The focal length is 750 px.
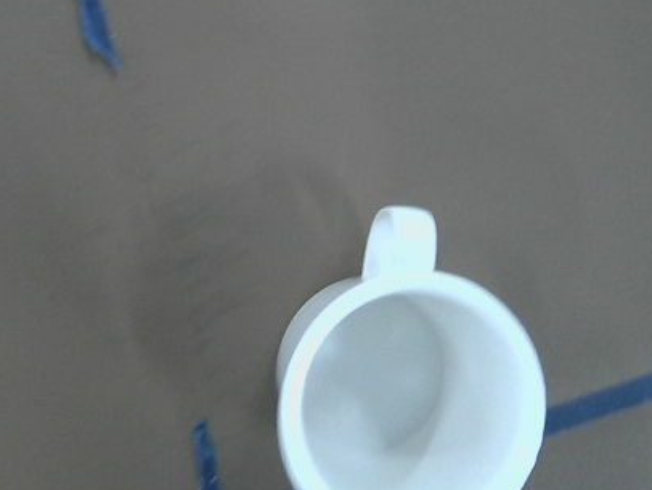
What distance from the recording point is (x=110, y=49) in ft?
0.868

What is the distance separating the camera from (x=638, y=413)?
11.84 inches

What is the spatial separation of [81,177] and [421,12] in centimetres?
14.4

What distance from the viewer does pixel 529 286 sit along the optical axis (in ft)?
0.960

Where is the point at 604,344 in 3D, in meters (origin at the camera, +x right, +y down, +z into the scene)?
(0.107, 0.038, 0.298)

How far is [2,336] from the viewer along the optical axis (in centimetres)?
26.3

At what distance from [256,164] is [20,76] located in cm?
9.2

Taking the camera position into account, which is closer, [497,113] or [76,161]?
[76,161]

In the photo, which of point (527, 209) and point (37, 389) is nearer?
point (37, 389)

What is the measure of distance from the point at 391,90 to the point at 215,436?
144 millimetres

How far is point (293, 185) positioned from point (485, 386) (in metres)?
0.097

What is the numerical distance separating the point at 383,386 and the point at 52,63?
168mm

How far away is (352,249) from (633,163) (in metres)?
0.117

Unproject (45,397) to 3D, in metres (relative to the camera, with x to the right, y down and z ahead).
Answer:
(-0.100, 0.055, 0.266)

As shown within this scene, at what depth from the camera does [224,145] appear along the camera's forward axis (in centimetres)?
27.4

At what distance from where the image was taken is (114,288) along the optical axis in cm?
26.9

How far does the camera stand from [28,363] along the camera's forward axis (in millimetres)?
265

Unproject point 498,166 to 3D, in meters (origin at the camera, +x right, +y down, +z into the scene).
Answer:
(0.066, -0.031, 0.291)

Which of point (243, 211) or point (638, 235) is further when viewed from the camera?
point (638, 235)

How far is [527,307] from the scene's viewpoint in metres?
0.293

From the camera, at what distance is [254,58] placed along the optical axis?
0.275 meters
